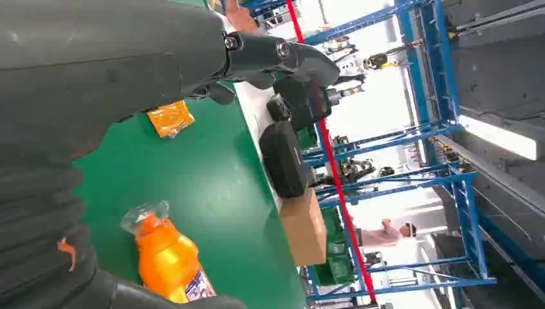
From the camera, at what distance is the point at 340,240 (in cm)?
286.6

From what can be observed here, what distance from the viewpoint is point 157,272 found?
0.341 metres

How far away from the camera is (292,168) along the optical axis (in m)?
0.987

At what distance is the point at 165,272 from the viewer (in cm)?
34.2

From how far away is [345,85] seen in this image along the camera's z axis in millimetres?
3203

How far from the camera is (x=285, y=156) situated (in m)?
0.972

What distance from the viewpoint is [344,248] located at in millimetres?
2863
